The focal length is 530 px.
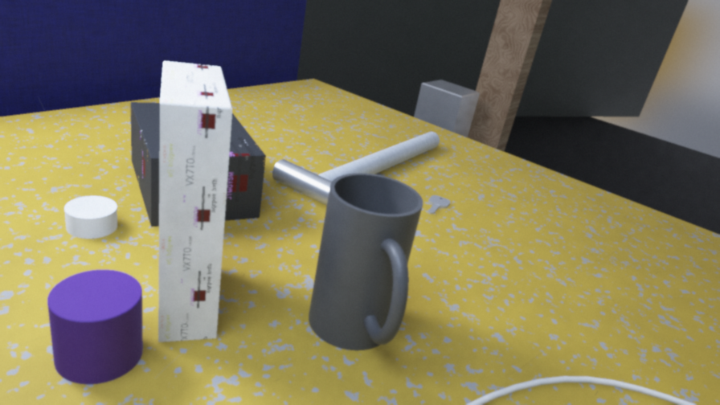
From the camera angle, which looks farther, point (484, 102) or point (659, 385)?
point (484, 102)

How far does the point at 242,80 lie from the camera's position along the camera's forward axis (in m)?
0.997

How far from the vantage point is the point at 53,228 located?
45.7 cm

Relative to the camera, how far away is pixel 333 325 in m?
0.382

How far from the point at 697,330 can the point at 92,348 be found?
0.505 meters

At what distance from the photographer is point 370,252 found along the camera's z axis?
35.0 cm

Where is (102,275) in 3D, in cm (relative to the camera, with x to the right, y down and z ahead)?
(-16.4, 4.6, 33.7)

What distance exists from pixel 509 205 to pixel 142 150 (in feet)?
1.430

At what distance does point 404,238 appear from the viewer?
355mm

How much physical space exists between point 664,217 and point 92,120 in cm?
77.7

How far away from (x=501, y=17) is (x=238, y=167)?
1.582m

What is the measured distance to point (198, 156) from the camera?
307 millimetres

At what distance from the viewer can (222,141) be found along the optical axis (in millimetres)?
306

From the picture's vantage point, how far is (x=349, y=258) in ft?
1.165

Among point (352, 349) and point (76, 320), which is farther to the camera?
point (352, 349)

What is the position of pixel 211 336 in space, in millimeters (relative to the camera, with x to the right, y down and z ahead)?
(-104, 94, 371)

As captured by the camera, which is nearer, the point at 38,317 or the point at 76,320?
the point at 76,320

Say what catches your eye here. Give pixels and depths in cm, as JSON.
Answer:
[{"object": "hammer", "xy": [366, 165], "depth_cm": 65.0}, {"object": "cylinder", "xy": [96, 325], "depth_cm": 30.2}, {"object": "cap", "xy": [91, 217], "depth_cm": 44.7}, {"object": "box", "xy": [191, 198], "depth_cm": 31.8}]
